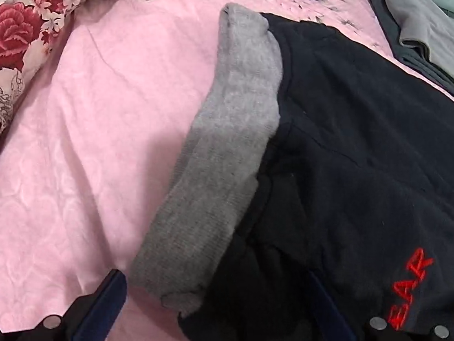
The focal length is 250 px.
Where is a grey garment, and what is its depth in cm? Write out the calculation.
Pixel: (212, 189)
Edges: (182, 150), (255, 175)
Apparent span = √((255 − 182)² + (175 − 150)²) = 77 px
Real span ≈ 4.0 cm
Distance from the camera = focal length × real span ÷ apparent span = 250 × 4.0 ÷ 77 = 13.0 cm
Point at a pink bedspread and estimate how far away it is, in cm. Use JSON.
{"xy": [79, 184], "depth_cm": 13.7}
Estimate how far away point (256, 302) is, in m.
0.108
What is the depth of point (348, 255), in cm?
10.9
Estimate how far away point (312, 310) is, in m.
0.099
